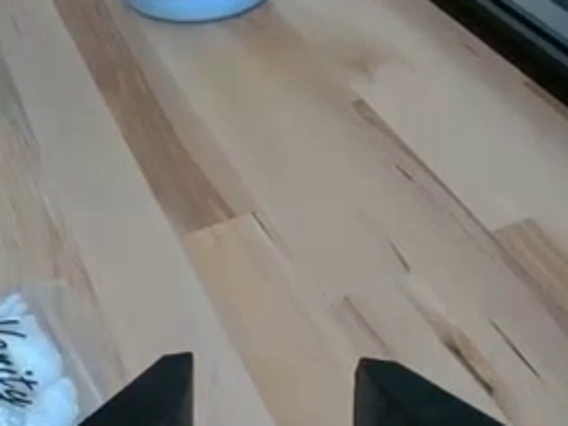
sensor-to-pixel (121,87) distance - 399 millimeters.
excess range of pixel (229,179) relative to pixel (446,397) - 257 millimeters.
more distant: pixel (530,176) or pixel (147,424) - Pixel (530,176).
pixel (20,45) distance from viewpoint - 431 millimeters.
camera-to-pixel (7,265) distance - 301 millimeters.
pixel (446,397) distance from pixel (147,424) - 38 millimeters.
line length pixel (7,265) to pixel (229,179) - 115 millimeters.
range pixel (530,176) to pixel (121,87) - 226 millimeters.
